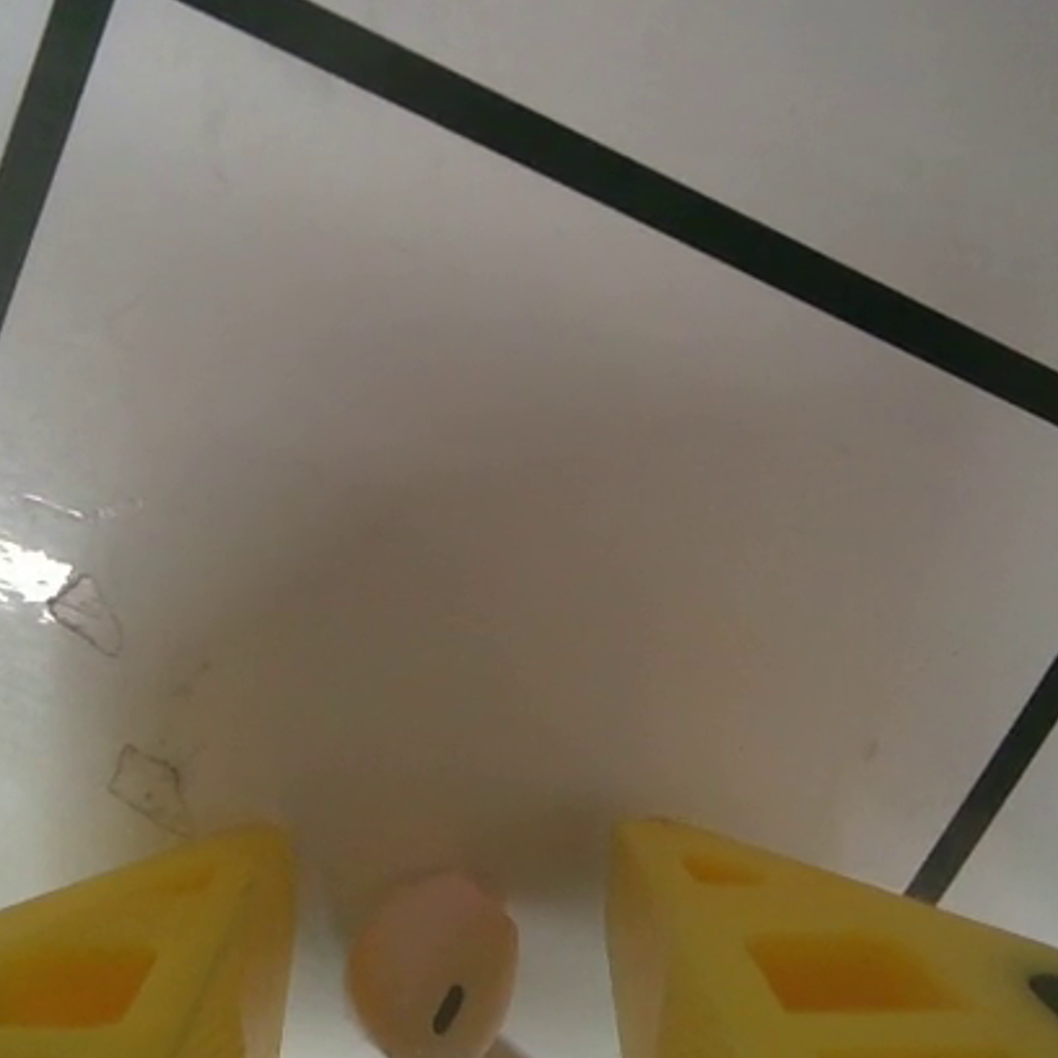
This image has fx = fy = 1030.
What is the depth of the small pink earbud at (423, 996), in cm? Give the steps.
True span: about 1.4 cm
Opposite edges: (354, 1004), (512, 987)
Span in the image = sqrt((512 - 354)^2 + (1004 - 987)^2) = 159 px
Distance = focal length * true span / span in the image = 1030 * 1.4 / 159 = 9.1 cm
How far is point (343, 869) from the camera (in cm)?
9.5
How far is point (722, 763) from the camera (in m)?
0.09
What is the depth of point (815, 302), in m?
0.08
